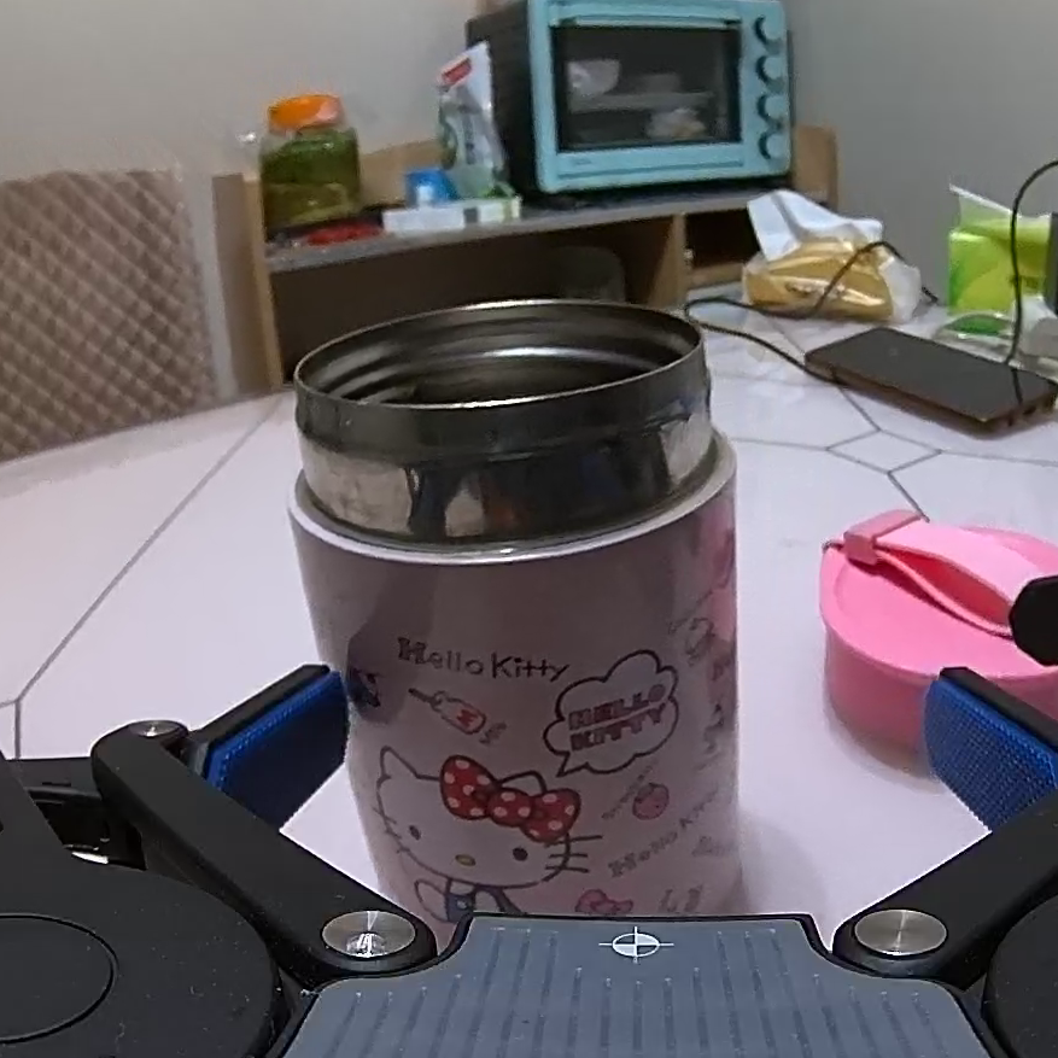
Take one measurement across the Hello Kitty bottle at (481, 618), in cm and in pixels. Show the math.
True size ≈ 7.6 cm
Opposite edges: (316, 633), (733, 596)
Size in the image = √((733 - 316)² + (633 - 596)²) = 419 px
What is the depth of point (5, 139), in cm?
103.7
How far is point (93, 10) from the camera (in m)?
1.051
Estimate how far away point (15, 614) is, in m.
0.335
